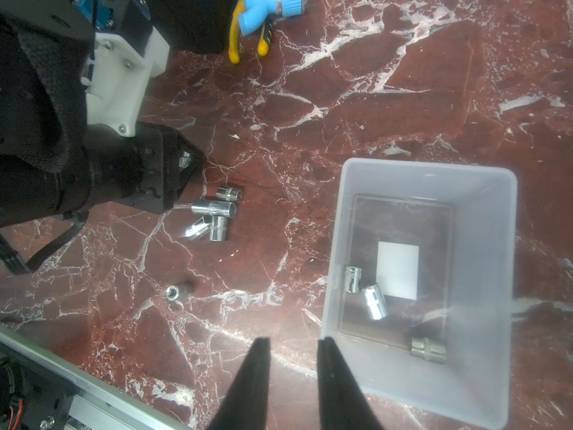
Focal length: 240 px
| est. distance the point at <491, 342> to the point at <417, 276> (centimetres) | 7 |
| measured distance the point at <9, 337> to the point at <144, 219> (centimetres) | 24 |
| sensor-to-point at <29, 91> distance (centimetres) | 10 |
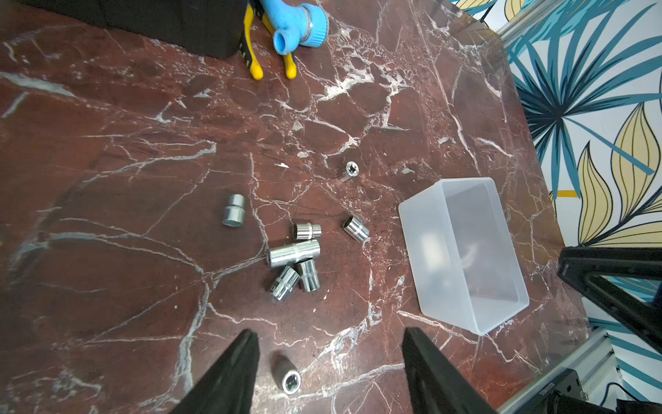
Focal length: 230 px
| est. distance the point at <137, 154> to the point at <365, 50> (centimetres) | 32 |
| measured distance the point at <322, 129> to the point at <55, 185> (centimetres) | 22 |
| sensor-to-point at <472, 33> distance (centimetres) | 55 |
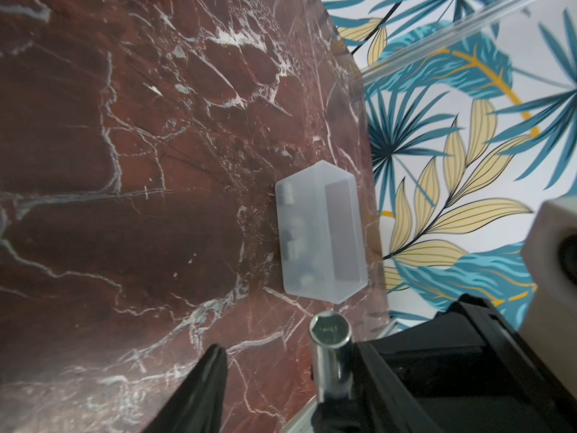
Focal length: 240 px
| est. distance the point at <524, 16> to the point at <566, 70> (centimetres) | 17 |
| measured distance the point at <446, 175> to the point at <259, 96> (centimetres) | 60 |
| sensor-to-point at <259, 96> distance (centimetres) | 31 |
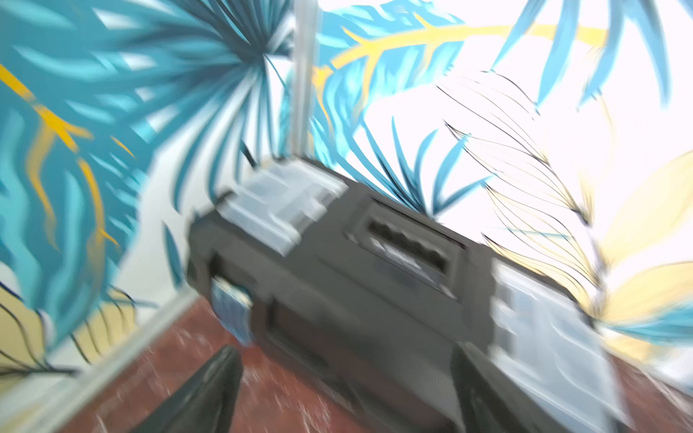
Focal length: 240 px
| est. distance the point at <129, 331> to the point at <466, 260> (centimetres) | 45 |
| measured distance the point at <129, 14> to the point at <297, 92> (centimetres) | 27 |
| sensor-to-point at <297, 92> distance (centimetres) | 45 |
